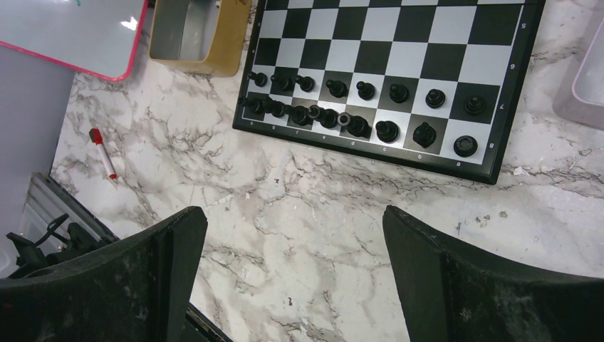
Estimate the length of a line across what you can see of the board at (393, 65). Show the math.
Physical span: about 28.0 cm
Edges: (252, 35), (519, 92)
Apparent span = sqrt((519 - 252)^2 + (92 - 35)^2) = 273 px
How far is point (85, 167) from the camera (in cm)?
56.4
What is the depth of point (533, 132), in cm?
24.6
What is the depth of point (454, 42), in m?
0.261
